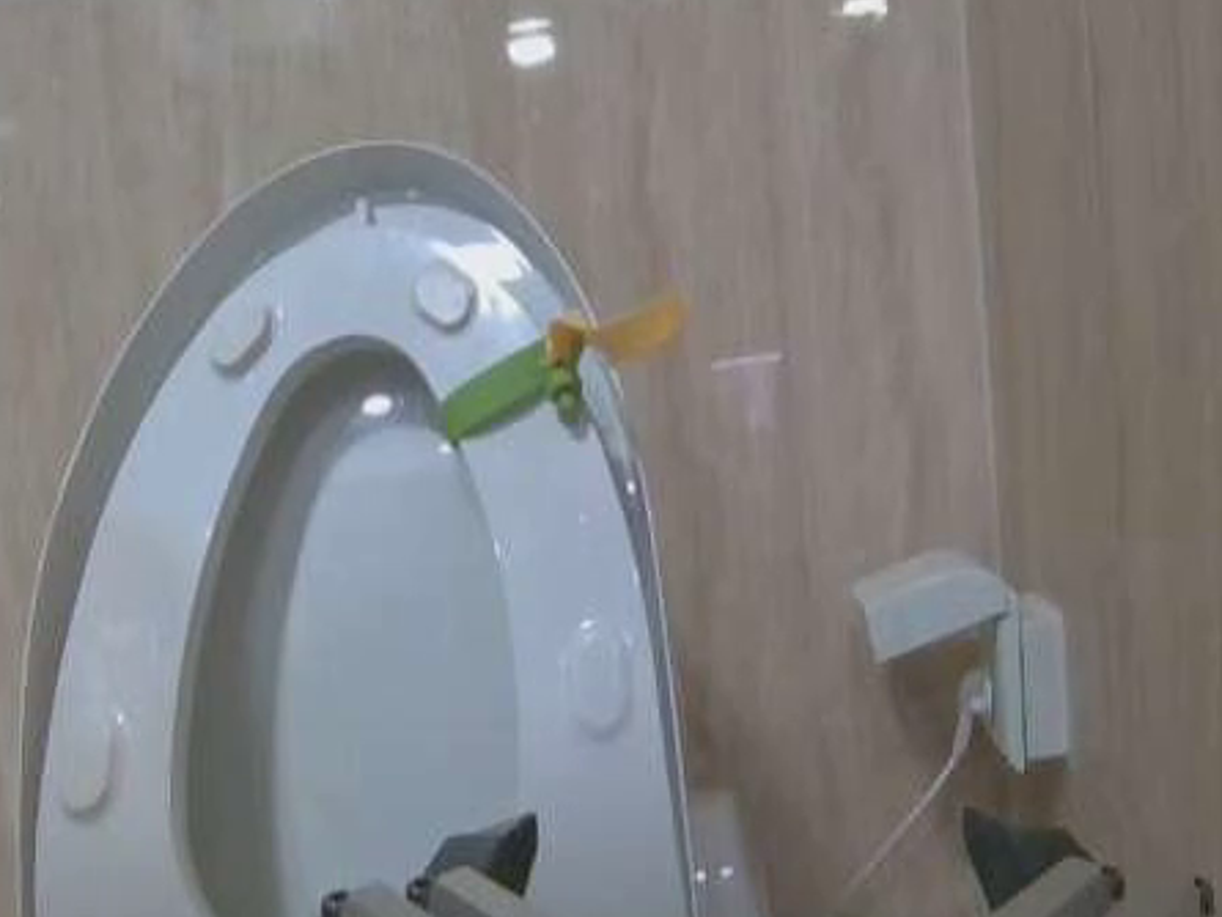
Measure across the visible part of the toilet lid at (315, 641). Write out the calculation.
True size ~ 38.0 cm
Opposite edges: (25, 676), (658, 600)
Size in the image = sqrt((658 - 25)**2 + (676 - 600)**2) = 638 px
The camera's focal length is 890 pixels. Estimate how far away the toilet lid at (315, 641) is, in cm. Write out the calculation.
Distance from the camera = focal length * true size / size in the image = 890 * 38.0 / 638 = 53.0 cm
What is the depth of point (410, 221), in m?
0.586
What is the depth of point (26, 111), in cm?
82.6
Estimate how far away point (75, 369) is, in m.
0.845
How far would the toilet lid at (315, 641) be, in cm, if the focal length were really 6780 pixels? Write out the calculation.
Distance from the camera = focal length * true size / size in the image = 6780 * 38.0 / 638 = 403.8 cm
